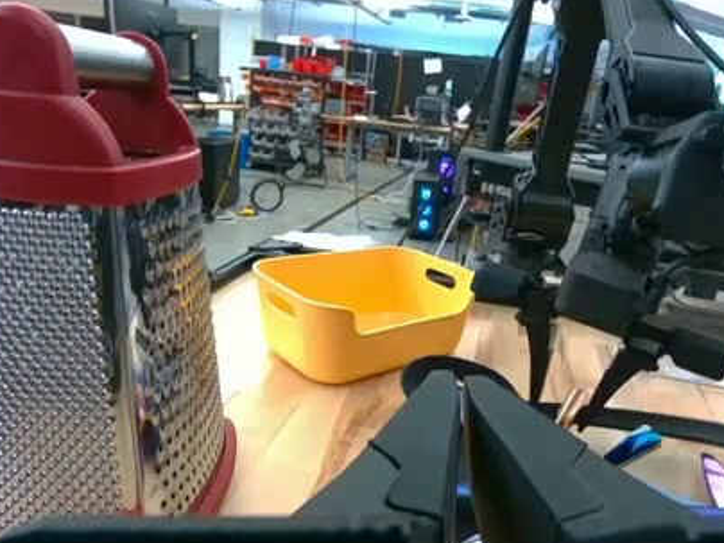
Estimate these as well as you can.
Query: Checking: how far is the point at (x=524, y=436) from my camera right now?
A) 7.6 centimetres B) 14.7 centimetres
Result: A
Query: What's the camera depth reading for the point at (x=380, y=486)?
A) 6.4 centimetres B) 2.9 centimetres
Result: A
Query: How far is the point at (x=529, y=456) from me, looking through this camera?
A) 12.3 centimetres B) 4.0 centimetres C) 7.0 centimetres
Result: C
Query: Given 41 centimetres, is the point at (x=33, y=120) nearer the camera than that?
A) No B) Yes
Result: B
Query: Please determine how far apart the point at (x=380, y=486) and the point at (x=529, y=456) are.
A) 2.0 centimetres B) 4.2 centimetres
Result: A
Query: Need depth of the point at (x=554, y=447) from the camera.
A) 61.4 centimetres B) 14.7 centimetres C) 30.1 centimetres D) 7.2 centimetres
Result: D
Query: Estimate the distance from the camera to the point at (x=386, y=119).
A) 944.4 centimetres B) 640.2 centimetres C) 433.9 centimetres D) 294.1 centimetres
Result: C
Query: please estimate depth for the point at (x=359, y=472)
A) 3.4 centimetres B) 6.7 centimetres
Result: B
